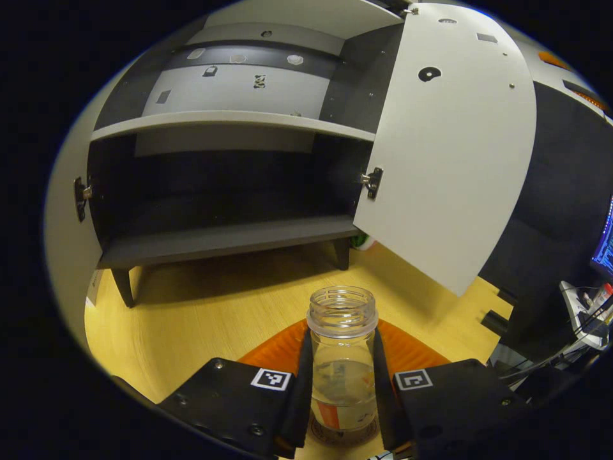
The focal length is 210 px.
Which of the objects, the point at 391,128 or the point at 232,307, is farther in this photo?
the point at 232,307

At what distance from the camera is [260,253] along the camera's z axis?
46.9cm

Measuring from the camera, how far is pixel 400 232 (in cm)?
28.4

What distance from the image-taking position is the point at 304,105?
0.460m

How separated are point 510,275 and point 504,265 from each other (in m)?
0.073

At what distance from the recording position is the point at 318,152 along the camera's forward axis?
0.494 metres

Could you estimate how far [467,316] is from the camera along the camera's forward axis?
0.304 m

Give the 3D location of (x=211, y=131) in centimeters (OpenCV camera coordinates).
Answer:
(-23.9, -26.1, 39.8)

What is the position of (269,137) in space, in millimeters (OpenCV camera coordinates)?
(-103, -263, 467)

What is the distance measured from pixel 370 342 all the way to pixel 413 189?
240mm

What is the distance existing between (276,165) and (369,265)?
378 mm

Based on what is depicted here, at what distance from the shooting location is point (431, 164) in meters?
0.222

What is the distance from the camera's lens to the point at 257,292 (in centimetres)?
36.0

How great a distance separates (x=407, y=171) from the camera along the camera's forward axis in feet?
0.856

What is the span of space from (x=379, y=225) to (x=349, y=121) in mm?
268

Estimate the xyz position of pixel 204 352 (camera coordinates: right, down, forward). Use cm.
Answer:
(-16.6, 20.3, 22.6)

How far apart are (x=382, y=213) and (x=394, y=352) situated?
264mm

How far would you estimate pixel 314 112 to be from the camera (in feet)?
1.588

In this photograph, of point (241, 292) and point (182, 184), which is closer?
point (241, 292)

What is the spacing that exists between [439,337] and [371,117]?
491mm

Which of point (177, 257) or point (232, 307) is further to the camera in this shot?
point (232, 307)
